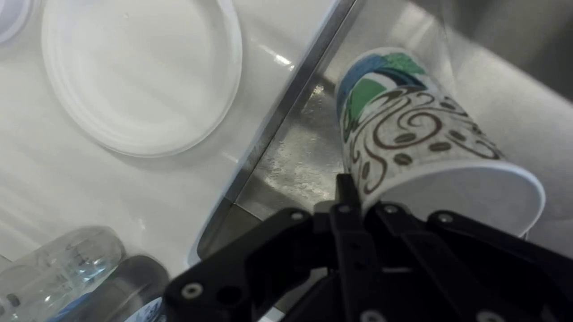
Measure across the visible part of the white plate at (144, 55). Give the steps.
Physical size ≈ 14.4 cm
Edges: (49, 78), (239, 78)
Apparent size = 239 - 49 = 190 px
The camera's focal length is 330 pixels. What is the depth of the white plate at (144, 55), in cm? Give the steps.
Distance = focal length × physical size / apparent size = 330 × 14.4 / 190 = 25.0 cm
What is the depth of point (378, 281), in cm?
8.2
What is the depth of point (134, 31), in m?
0.24
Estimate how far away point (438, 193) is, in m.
0.17
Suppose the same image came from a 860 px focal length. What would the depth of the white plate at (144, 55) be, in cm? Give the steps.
Distance = focal length × physical size / apparent size = 860 × 14.4 / 190 = 65.2 cm
